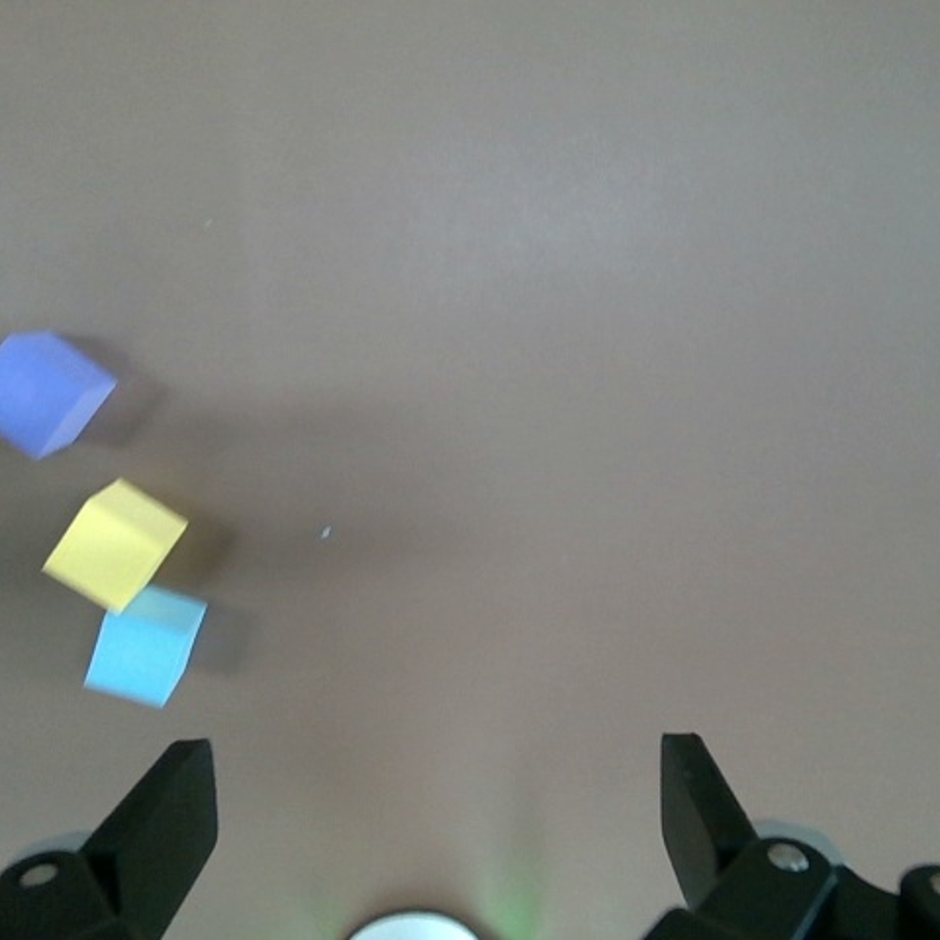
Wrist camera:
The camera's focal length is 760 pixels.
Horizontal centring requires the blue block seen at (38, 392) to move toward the right.
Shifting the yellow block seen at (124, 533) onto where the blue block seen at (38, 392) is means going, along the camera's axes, 4.6 cm left, 9.7 cm up and 2.6 cm back.
